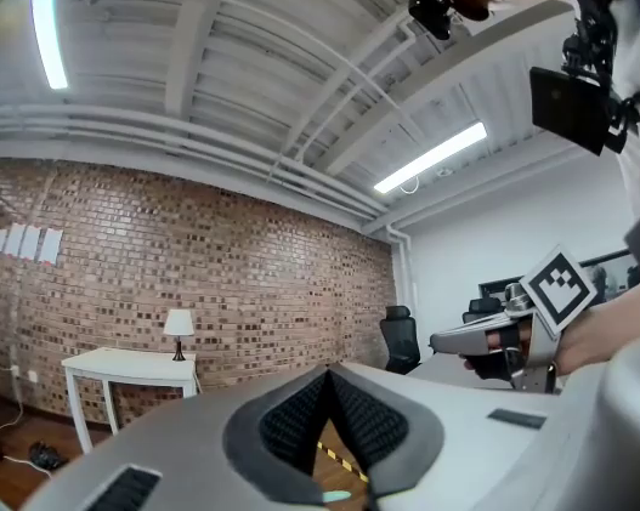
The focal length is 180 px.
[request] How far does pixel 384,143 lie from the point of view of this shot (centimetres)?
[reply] 189.1 cm from the camera.
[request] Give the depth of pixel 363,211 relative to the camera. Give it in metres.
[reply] I'd estimate 2.667 m.
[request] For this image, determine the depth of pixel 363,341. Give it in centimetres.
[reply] Around 229.4 cm.
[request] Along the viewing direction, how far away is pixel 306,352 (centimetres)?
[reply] I'd say 178.6 cm.
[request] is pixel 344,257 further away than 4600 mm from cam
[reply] no
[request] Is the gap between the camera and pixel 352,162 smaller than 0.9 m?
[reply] no
